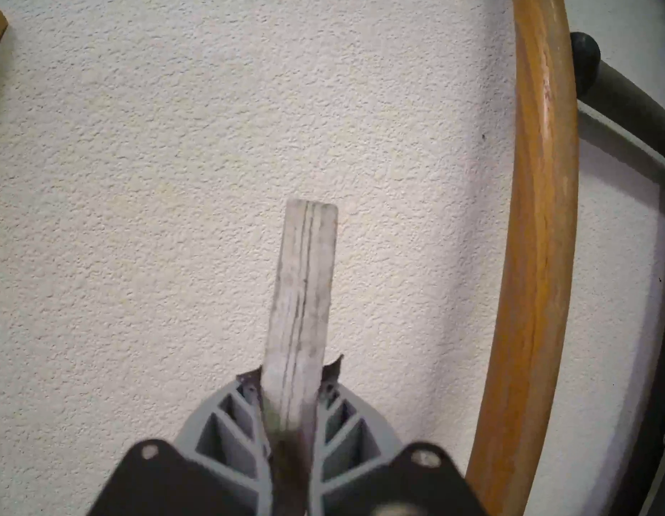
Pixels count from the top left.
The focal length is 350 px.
### For my depth test, please say which of point 613,257 and point 245,296 is the farther object.
point 613,257

### what's the real distance point 382,40 to point 613,257
Don't use digits.
two hundred forty-eight millimetres

### Check: point 271,192 nearer than 100 millimetres to camera? Yes or no?
no

### So how far away from us is point 409,264 in this picture? Don't use digits.
two hundred thirty-four millimetres

